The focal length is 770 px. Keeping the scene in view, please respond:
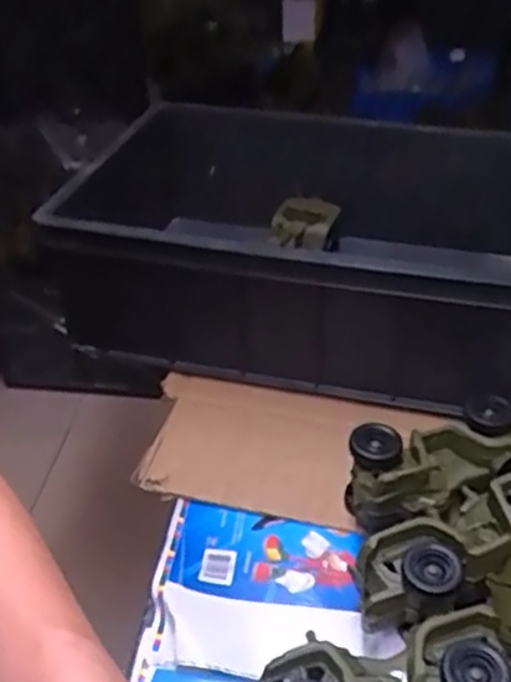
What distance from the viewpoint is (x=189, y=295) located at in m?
0.768

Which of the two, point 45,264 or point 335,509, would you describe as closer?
point 335,509

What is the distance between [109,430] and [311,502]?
1.165m

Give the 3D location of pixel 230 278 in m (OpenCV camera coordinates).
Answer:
(-0.024, -0.060, 0.739)

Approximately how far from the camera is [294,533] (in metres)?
0.664

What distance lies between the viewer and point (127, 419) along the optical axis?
1.779 m

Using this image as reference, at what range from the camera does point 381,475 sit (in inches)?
24.37

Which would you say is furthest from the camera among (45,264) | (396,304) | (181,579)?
(45,264)

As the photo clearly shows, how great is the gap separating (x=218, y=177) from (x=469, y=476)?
56.2cm

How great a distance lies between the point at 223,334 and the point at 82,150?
134.4 cm

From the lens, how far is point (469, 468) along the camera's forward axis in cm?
65.3

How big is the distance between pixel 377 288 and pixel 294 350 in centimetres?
11.9

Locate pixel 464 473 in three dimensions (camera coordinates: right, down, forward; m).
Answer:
(0.180, 0.114, 0.652)

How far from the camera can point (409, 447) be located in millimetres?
642

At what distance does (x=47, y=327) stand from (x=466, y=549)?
1.349 metres

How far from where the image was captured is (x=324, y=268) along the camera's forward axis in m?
0.705

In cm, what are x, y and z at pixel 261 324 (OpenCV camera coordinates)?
(0.6, -1.7, 76.8)

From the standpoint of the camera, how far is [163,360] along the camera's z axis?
832mm

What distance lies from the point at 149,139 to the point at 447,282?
1.655ft

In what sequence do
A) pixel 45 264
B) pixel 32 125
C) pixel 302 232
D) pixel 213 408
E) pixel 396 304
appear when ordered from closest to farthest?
pixel 396 304 → pixel 213 408 → pixel 302 232 → pixel 45 264 → pixel 32 125

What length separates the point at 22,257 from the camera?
5.330 ft

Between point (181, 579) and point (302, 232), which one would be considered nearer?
point (181, 579)
